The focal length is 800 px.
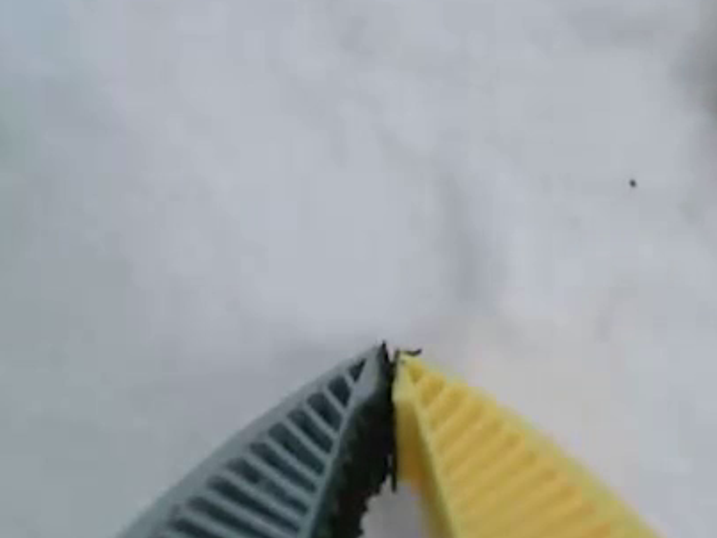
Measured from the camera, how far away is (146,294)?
152mm

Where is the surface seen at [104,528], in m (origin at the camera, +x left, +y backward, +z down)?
(0.045, -0.153, 0.046)

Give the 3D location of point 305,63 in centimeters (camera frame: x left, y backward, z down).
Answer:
(1.0, -14.7, -3.7)

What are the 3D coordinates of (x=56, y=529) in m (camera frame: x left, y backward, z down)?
(0.054, -0.155, 0.047)

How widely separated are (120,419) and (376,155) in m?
0.067

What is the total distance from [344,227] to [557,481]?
0.062 m

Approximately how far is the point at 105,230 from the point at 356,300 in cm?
4.9

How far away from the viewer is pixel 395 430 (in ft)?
0.405

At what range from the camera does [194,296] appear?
0.493 ft

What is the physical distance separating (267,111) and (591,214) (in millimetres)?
61

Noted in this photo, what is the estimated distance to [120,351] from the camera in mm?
153

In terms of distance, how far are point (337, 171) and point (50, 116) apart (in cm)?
5.6

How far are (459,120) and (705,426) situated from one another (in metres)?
0.067

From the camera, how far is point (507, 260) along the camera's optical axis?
13.8 cm

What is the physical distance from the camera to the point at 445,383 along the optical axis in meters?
0.122

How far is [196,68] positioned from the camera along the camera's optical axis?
5.96 inches

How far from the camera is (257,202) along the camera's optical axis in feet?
0.487

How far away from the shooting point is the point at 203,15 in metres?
0.151
